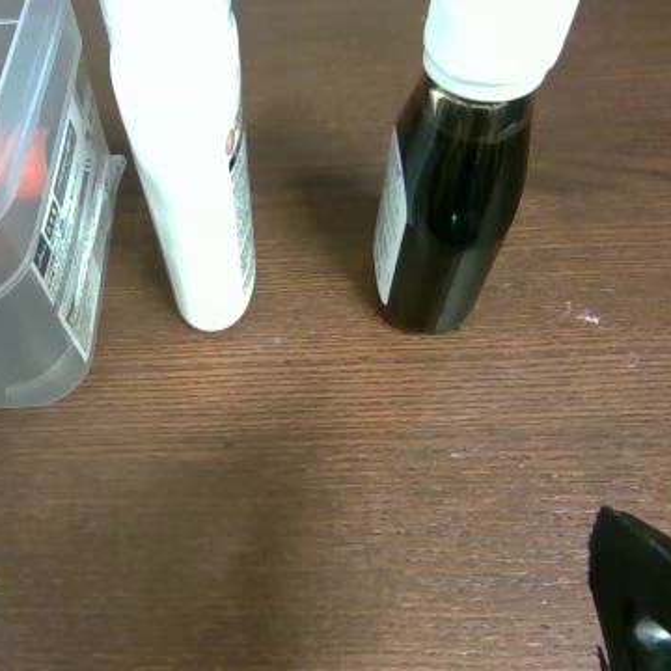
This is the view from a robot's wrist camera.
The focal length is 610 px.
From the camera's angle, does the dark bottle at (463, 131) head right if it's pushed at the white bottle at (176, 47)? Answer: No
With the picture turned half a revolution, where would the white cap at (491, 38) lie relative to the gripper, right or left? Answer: Left
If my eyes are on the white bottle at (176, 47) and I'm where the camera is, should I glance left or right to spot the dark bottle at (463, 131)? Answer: Right
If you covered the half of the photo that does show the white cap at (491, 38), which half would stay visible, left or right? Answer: Left
